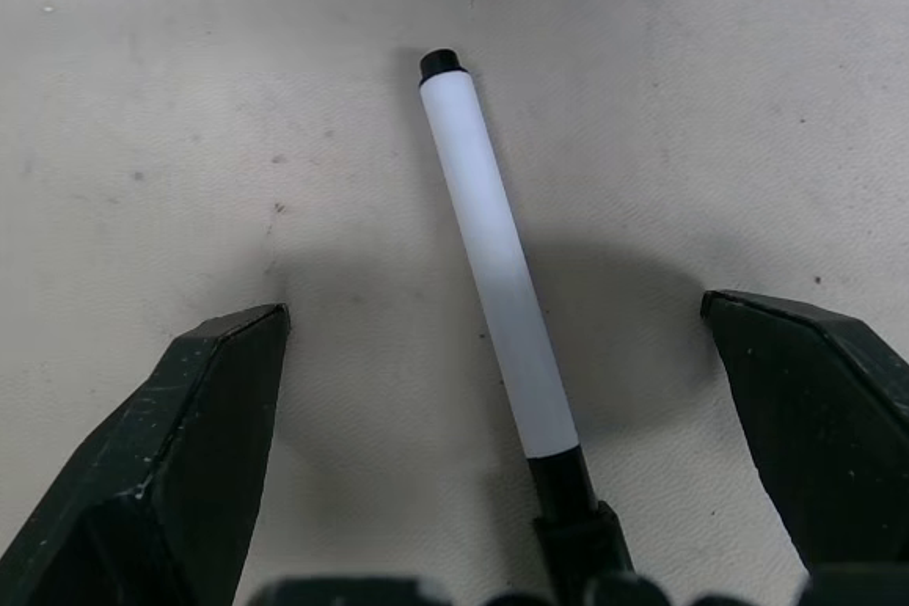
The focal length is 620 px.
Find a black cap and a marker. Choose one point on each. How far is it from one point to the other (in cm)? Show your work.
Black cap: at (441, 60), depth ≈ 10.6 cm
Marker: at (515, 319), depth ≈ 9.8 cm
Gap in the image plane ≈ 4.5 cm
Depth gap = 10.6 - 9.8 = 0.8 cm
Distance = sqrt(gap in the image plane^2 + depth gap^2) = sqrt(4.5^2 + 0.8^2) = 4.6 cm
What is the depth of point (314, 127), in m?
0.111
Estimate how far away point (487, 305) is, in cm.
10.0
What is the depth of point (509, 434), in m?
0.103
